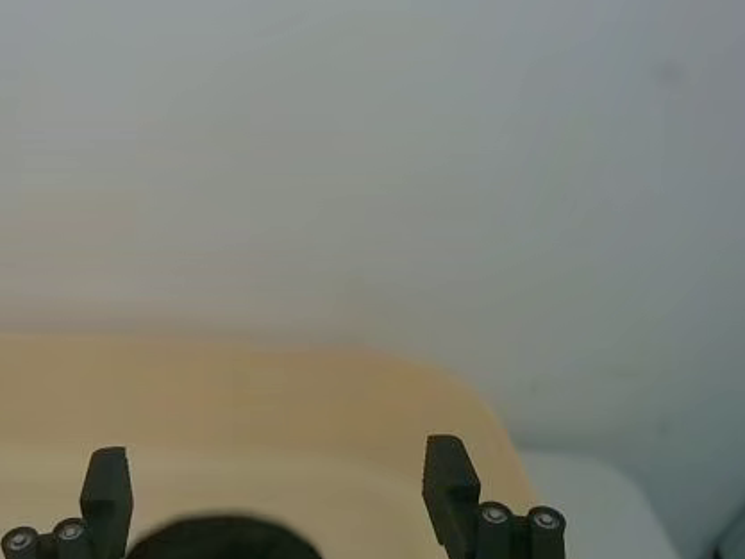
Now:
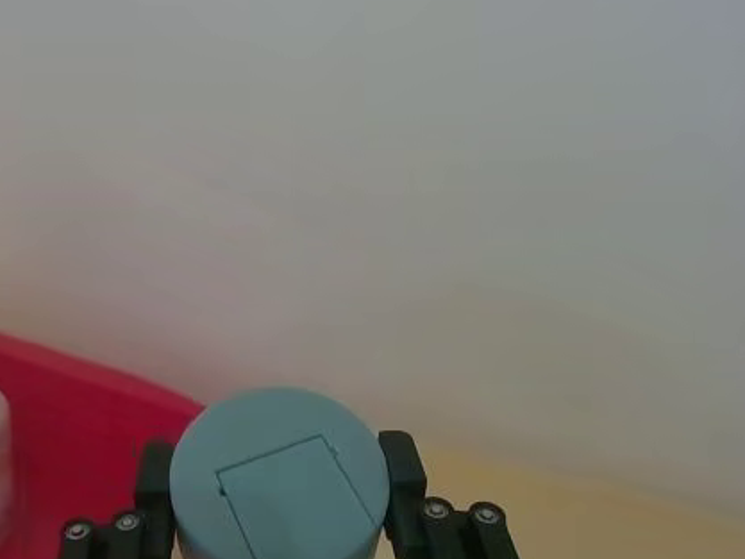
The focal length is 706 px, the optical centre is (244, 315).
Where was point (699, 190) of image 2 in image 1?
[165, 40]
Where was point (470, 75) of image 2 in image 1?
out of view
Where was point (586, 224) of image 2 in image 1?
[80, 88]
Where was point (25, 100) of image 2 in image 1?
out of view
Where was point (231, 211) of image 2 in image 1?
out of view
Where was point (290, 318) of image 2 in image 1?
out of view
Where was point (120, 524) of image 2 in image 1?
on the gripper
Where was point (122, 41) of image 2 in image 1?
out of view
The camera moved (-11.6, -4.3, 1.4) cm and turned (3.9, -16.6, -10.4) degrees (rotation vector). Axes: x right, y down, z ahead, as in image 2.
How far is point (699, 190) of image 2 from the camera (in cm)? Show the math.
Match in image 1: (165, 40)
Lens distortion: small
Corrected for the turn = (165, 40) rotated by (-3.9, 16.6, 10.4) degrees = (417, 98)
Disparity in x = 417 - 699 = -282 px
Pixels from centre = 417 - 244 = 173 px
Depth = (focal length * move right - pixels from centre * move ahead) / disparity = (706 * (-11.6) - 173 * 1.4) / (-282) = (-8189.6 - 242.2) / (-282) = -8431.8 / (-282) = 29.9 cm
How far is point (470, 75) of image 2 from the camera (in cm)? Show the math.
Match in image 1: out of view, so can't triangulate
Estimated depth ~ 29.8 cm
